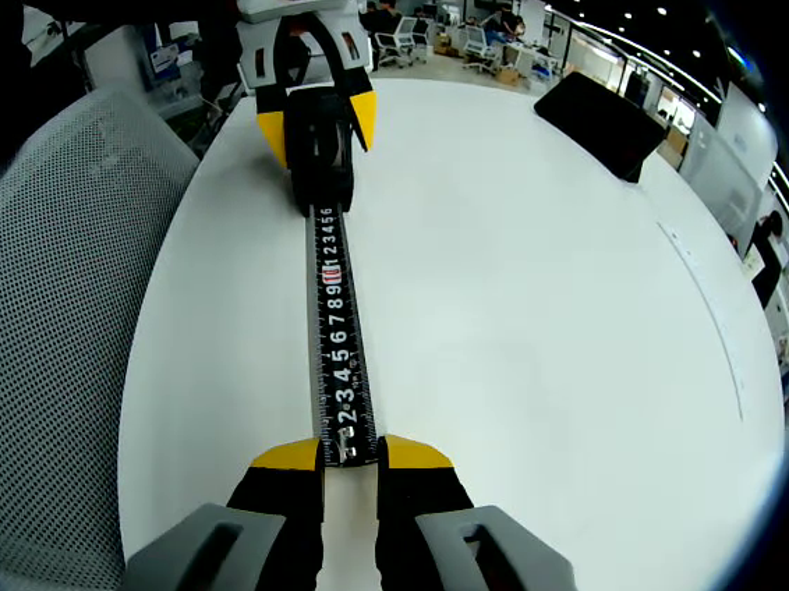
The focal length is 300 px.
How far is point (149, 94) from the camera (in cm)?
127.5
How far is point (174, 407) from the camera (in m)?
0.133
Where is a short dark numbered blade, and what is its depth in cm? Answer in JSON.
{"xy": [343, 388], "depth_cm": 13.2}
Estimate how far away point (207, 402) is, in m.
0.135
